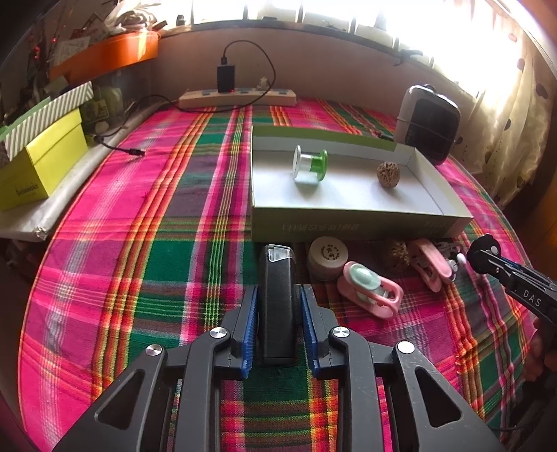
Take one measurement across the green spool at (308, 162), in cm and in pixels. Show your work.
Actual span ~ 3.5 cm
Edges: (292, 161), (327, 165)
Apparent span = sqrt((327 - 292)**2 + (165 - 161)**2) = 35 px
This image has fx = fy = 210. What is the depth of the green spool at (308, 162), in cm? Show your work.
Depth = focal length * actual span / apparent span = 210 * 3.5 / 35 = 21.0 cm
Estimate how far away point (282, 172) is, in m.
0.22
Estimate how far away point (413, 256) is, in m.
0.16
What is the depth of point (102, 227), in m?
0.16
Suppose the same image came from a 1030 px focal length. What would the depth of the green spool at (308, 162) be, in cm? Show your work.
Depth = focal length * actual span / apparent span = 1030 * 3.5 / 35 = 103.0 cm
